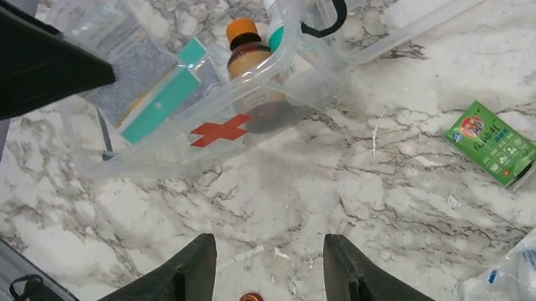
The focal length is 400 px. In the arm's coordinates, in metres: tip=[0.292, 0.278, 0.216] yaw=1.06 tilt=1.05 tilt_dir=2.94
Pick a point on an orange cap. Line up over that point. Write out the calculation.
Orange cap: pixel (243, 25)
Spot straight below the gripper: (391, 233)
Error right in the image: about -0.114 m
Error up in the image: about 0.186 m
Image right, in the arm's axes = (cos(yaw), sin(yaw)) = (cos(1.06), sin(1.06)) = (0.489, 0.872)
Image up, in the arm's axes = (-sin(yaw), cos(yaw)) = (-0.872, 0.489)
Move = error right * image right + error up * image up = -0.114 * (0.489, 0.872) + 0.186 * (-0.872, 0.489) = (-0.218, -0.008) m
New position = tip + move = (0.292, 0.278) + (-0.218, -0.008) = (0.074, 0.270) m
Distance to move = sqrt((-0.218)^2 + (-0.008)^2) = 0.218 m
Lined up before the move (within 0.02 m)? 0.218 >= 0.02, so no
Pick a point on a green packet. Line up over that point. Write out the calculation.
Green packet: pixel (510, 157)
Spot straight below the gripper: (391, 233)
Error right in the image: about 0.088 m
Error up in the image: about 0.052 m
Image right, in the arm's axes = (cos(yaw), sin(yaw)) = (cos(1.06), sin(1.06)) = (0.489, 0.872)
Image up, in the arm's axes = (-sin(yaw), cos(yaw)) = (-0.872, 0.489)
Move = error right * image right + error up * image up = 0.088 * (0.489, 0.872) + 0.052 * (-0.872, 0.489) = (-0.002, 0.102) m
New position = tip + move = (0.292, 0.278) + (-0.002, 0.102) = (0.290, 0.380) m
Distance to move = sqrt((-0.002)^2 + 0.102^2) = 0.102 m
Lined up before the move (within 0.02 m)? 0.102 >= 0.02, so no
